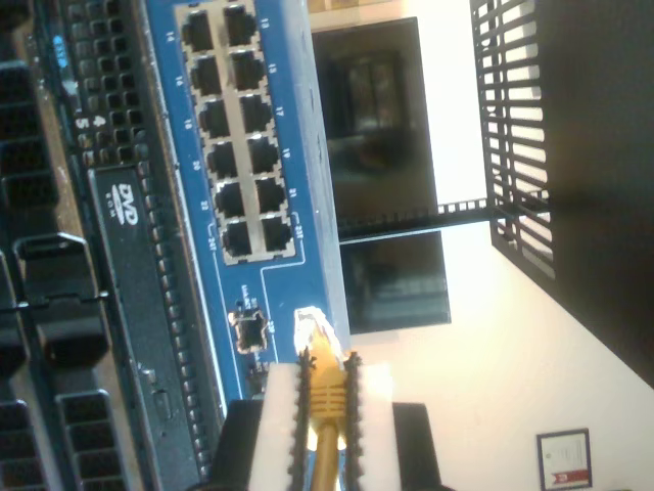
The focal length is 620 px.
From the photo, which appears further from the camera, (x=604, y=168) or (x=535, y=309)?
(x=535, y=309)

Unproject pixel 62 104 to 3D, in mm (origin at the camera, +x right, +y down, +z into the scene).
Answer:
(-86, -44, 199)

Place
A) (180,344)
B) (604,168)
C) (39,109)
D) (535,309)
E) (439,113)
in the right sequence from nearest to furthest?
(39,109)
(180,344)
(604,168)
(439,113)
(535,309)

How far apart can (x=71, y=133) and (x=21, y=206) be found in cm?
2.8

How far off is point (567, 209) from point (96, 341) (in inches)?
12.02

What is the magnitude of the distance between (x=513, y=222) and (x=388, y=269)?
2.401 m

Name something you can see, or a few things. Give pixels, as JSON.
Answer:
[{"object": "cable", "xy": [324, 409]}]

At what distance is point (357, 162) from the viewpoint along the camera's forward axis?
2.731 m

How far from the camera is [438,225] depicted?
91.2 centimetres

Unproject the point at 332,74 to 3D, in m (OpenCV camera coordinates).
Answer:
(-0.009, -0.731, 2.704)

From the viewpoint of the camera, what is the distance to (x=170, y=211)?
209 mm

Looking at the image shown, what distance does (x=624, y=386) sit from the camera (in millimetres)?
2865

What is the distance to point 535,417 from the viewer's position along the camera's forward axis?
2952 mm

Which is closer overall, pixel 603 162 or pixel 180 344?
pixel 180 344

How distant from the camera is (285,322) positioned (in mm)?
229

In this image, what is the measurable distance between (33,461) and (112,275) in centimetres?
7.6

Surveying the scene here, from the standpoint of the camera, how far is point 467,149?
2.573 m

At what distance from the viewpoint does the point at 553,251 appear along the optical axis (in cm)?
45.0
